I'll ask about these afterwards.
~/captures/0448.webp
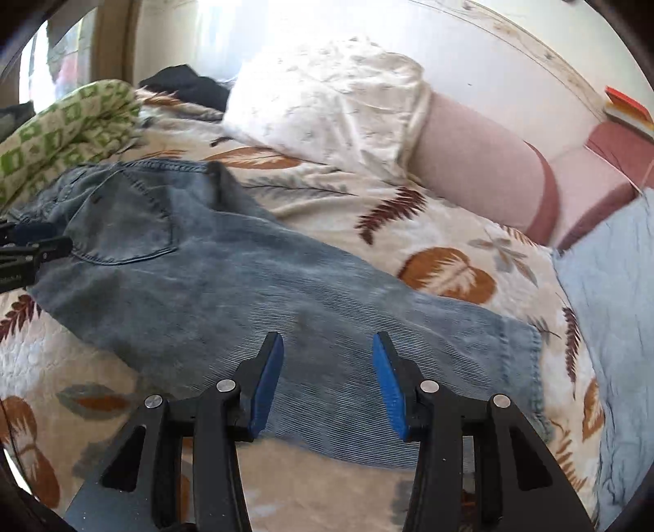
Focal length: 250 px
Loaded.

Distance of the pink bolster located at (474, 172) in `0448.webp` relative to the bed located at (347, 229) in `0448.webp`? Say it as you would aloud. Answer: Three hundred forty-six millimetres.
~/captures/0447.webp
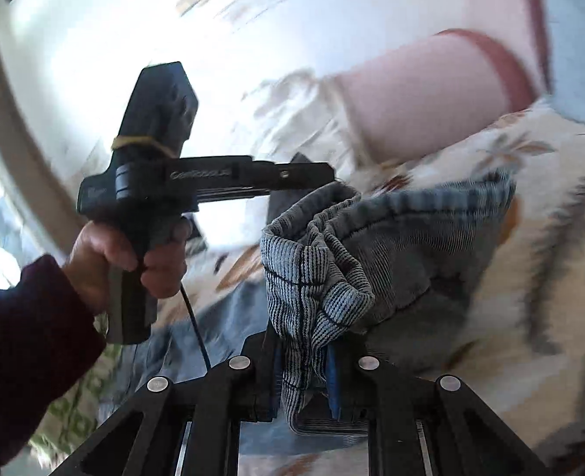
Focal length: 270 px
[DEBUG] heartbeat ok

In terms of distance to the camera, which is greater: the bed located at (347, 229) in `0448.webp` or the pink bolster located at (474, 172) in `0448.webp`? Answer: The pink bolster.
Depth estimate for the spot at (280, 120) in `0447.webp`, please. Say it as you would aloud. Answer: Four hundred eighty-nine millimetres.
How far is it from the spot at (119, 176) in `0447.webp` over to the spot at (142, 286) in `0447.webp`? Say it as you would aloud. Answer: Eighty-three millimetres.
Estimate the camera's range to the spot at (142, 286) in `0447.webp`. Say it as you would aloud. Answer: One hundred seventy-two millimetres.
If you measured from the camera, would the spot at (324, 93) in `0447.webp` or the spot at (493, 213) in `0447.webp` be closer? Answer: The spot at (493, 213) in `0447.webp`.
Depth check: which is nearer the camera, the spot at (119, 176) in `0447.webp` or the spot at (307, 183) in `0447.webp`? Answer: The spot at (119, 176) in `0447.webp`.
